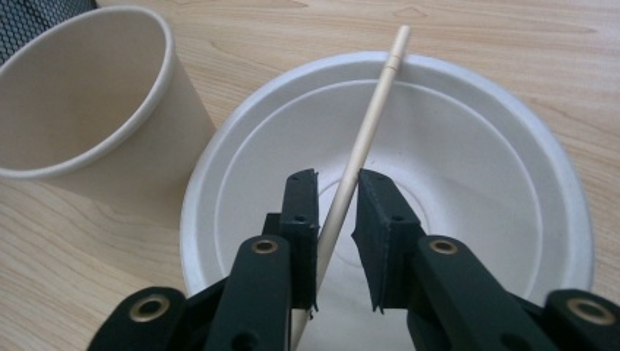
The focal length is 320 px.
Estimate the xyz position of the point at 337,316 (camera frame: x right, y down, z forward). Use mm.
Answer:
(12, 62, 139)

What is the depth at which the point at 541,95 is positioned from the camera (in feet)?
0.556

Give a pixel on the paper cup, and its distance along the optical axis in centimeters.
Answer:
(79,110), 14.3 centimeters

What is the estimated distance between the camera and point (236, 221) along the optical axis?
13.5 centimetres

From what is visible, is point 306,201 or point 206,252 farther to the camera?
point 206,252

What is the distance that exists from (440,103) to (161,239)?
15.5 centimetres

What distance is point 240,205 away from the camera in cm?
13.9

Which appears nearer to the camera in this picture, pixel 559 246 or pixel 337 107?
pixel 559 246

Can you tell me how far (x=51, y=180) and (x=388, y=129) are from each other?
0.136 m

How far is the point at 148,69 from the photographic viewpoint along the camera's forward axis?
0.464 ft

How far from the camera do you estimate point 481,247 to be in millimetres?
127

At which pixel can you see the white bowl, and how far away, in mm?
(470, 146), 134 mm

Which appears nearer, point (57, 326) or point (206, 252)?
point (206, 252)

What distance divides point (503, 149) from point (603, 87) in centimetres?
9.7

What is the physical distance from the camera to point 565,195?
0.101m

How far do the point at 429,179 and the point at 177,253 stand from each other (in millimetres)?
133

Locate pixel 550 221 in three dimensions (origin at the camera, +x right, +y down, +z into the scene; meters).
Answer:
(0.079, 0.015, 0.103)

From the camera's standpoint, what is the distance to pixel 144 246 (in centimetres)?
17.1

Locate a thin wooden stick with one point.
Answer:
(369, 123)

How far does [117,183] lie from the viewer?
0.108 meters
